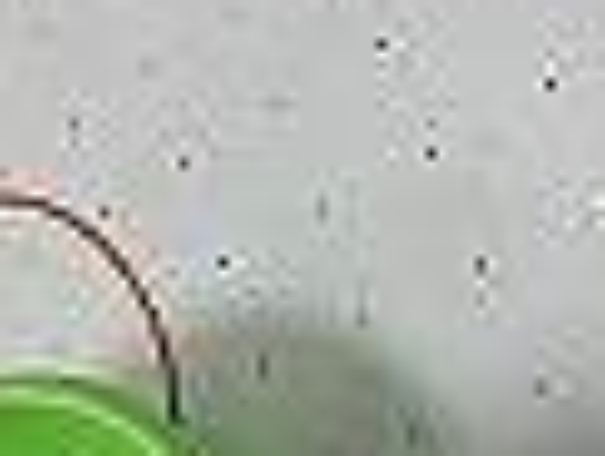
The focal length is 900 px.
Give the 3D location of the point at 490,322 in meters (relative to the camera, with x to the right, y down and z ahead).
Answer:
(0.035, 0.018, 0.171)

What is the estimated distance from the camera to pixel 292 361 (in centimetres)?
18.9

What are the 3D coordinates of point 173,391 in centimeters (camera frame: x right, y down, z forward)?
(-3.0, 3.8, 20.1)

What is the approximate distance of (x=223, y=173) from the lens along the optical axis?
0.202 metres

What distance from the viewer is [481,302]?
17.2cm

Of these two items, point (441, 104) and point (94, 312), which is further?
point (94, 312)

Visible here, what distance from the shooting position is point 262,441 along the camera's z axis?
0.190 meters

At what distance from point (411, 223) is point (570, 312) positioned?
3.5 centimetres

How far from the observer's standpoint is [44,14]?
9.11 inches

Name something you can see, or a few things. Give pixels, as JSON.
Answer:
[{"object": "red ring", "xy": [4, 322]}]

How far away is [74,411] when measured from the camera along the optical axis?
0.497 ft

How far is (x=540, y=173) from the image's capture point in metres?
0.171

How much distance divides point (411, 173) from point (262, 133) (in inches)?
1.41

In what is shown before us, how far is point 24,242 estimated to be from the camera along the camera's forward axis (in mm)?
226

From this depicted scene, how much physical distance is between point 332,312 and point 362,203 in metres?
0.023

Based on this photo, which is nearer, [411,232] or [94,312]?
[411,232]

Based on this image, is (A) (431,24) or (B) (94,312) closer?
(A) (431,24)

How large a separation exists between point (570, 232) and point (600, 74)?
29mm
